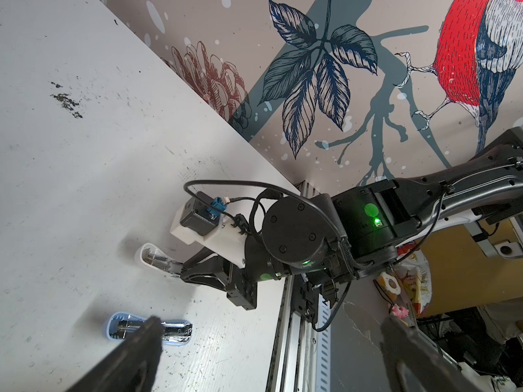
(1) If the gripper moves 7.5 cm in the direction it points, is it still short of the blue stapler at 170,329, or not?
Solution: yes
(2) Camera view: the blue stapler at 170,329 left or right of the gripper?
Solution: left
